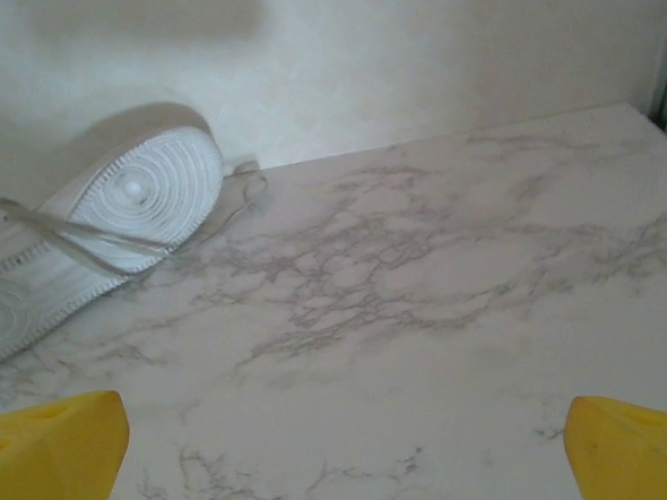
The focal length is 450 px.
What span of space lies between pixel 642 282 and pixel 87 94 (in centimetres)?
53.0

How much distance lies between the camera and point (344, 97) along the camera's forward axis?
466 mm

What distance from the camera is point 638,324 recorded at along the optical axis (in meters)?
0.272

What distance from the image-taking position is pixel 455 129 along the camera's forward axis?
0.489 meters

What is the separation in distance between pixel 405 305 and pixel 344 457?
115mm

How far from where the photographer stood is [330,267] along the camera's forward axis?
37.4 cm

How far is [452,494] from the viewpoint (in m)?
0.226

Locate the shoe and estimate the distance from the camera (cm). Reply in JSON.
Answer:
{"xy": [106, 214], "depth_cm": 38.7}

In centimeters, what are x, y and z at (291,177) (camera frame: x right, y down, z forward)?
(-4.7, -8.2, 49.9)

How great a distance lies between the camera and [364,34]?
42.4 centimetres

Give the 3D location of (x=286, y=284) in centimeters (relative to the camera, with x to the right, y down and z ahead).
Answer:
(-3.9, 2.8, 37.1)

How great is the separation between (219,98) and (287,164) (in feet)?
0.339

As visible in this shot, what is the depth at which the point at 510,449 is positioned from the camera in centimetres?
23.6

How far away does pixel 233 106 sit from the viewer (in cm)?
47.5

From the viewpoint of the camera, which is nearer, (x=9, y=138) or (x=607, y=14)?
(x=607, y=14)

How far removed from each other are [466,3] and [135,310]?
40.8cm

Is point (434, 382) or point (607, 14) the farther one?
point (607, 14)
